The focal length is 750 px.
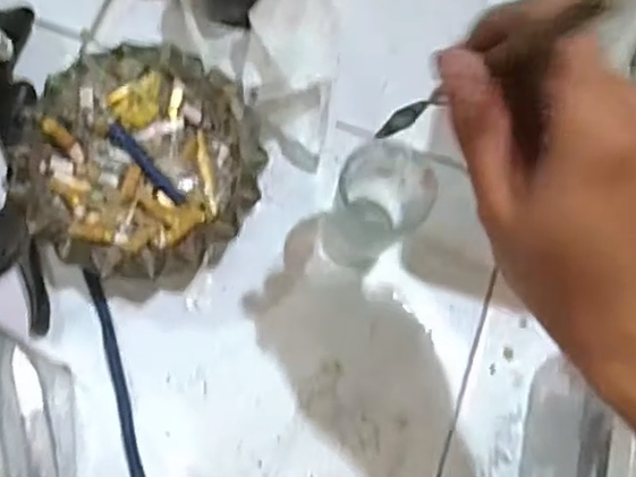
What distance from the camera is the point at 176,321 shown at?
17.55 inches

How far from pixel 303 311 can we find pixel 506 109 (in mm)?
222

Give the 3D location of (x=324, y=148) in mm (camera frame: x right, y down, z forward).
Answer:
(4, -56, 473)

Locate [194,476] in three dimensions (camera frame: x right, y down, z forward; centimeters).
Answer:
(-7.0, 13.4, 42.0)

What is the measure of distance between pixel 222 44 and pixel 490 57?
26.8 cm

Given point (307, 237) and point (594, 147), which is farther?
point (307, 237)

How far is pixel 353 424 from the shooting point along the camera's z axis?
1.443 feet

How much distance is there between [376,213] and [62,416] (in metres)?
0.22

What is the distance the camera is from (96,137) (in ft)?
1.48

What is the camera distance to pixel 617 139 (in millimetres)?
245

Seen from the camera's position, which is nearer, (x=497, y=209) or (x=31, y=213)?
(x=497, y=209)

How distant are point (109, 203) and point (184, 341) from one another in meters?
0.09

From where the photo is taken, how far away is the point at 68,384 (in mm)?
424

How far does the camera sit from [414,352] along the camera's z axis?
0.46 metres

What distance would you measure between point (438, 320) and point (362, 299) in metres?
0.05

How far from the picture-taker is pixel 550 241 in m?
0.27

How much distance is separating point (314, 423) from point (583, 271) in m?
0.22

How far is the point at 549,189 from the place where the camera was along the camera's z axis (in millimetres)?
258

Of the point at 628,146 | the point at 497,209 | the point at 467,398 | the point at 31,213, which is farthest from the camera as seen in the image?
the point at 467,398

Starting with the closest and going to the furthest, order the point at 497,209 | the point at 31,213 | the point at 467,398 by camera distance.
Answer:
the point at 497,209
the point at 31,213
the point at 467,398

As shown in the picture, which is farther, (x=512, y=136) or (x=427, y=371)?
(x=427, y=371)

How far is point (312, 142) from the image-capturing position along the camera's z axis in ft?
1.55

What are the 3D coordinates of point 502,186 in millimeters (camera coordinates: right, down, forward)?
(63, -18, 272)
